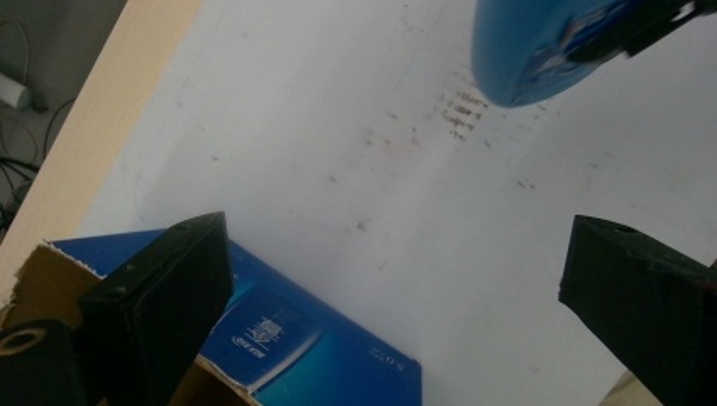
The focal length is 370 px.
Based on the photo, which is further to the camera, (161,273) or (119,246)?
(119,246)

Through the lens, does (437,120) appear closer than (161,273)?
No

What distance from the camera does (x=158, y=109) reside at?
0.359 metres

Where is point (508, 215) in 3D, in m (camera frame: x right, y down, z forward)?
(0.130, 0.011, 0.320)

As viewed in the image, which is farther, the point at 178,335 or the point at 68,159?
the point at 68,159

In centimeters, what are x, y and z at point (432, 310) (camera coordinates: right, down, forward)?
(6.6, 9.7, 33.3)

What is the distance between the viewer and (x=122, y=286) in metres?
0.063

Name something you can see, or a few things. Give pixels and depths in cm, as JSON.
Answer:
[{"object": "box", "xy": [330, 356], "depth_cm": 26.5}]

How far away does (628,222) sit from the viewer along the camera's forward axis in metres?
0.307

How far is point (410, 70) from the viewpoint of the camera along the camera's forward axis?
32.5 centimetres

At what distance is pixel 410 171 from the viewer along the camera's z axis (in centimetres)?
32.9

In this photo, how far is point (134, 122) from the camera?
36.7cm

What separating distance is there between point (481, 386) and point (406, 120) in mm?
249

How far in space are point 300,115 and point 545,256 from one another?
0.826ft

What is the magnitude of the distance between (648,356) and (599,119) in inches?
11.63

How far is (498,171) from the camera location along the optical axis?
0.319 metres

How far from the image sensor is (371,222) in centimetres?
33.6

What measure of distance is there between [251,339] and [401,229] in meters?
0.160
